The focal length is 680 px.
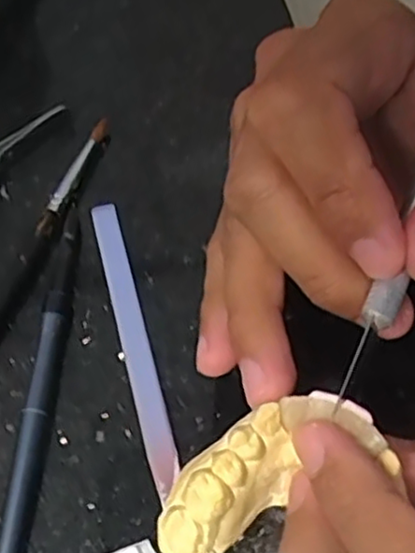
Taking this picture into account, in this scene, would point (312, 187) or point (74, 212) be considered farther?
point (74, 212)

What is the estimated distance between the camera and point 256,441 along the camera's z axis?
15.1 centimetres

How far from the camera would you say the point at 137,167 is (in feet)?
0.922

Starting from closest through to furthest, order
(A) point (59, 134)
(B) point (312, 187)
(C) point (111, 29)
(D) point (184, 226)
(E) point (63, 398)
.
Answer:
1. (B) point (312, 187)
2. (E) point (63, 398)
3. (D) point (184, 226)
4. (A) point (59, 134)
5. (C) point (111, 29)

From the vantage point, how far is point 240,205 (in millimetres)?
163

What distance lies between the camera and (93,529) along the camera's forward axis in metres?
0.203

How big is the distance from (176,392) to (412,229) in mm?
105

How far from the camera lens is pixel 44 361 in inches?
8.93

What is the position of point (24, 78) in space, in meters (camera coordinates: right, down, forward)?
(-0.082, -0.089, 0.313)

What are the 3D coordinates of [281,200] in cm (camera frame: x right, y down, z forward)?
(1.7, -1.7, 15.9)

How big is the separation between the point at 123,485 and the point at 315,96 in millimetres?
131

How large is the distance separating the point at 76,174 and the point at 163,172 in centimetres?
3.5

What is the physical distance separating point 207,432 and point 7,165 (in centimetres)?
14.0

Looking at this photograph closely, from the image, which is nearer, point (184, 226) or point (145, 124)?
point (184, 226)

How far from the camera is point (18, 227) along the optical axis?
268mm

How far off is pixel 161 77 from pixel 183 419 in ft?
0.530

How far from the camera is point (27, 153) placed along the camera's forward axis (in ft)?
0.934

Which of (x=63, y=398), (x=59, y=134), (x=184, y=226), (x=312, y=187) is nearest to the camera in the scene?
(x=312, y=187)

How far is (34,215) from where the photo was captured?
10.69 inches

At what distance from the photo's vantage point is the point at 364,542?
13.0cm

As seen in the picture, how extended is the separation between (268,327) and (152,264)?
3.87 inches

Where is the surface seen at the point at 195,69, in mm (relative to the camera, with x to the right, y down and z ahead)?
(-5, -91, 312)

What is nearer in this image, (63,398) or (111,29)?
(63,398)
